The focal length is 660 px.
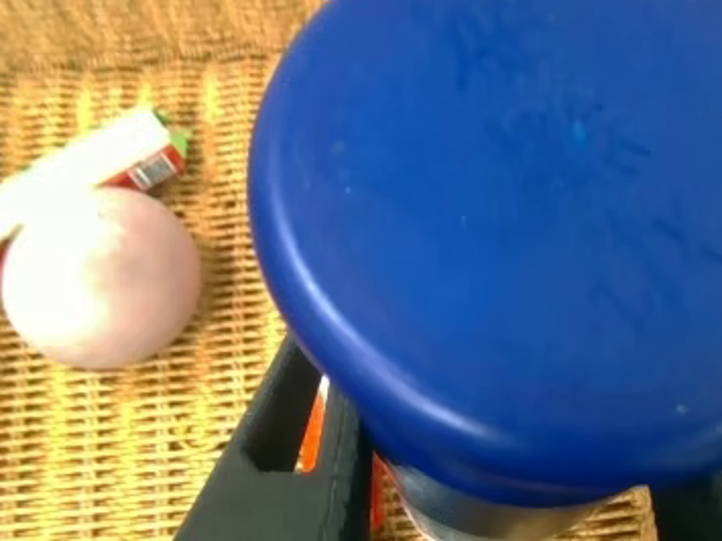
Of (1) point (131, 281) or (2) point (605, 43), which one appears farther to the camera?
(1) point (131, 281)

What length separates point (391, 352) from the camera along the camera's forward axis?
2.43 inches

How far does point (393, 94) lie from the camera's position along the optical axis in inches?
2.85

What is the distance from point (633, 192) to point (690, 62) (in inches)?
0.74

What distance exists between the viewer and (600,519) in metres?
0.238

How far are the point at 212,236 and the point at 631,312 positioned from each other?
258 millimetres

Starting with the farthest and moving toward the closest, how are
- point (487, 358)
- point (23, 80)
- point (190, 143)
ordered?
point (23, 80) → point (190, 143) → point (487, 358)

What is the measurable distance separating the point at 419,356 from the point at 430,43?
0.036 metres

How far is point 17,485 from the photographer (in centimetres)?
26.4

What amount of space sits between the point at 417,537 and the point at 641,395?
206 millimetres

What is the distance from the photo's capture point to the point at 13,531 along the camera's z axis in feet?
0.843

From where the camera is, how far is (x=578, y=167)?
0.066 m

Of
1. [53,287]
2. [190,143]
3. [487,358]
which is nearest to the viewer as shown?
[487,358]

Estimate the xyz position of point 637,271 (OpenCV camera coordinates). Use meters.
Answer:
(0.027, 0.000, 0.061)

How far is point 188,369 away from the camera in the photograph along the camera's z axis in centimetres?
27.8

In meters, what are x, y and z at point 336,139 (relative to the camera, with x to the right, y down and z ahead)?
(-0.002, -0.014, 0.071)

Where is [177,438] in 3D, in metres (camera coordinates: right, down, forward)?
(-0.070, 0.066, 0.266)

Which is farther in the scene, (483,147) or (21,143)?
(21,143)

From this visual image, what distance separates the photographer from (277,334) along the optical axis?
0.922ft

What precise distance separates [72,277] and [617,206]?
8.46 inches

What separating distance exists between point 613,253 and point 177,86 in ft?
1.007

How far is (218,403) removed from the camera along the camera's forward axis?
0.271 m
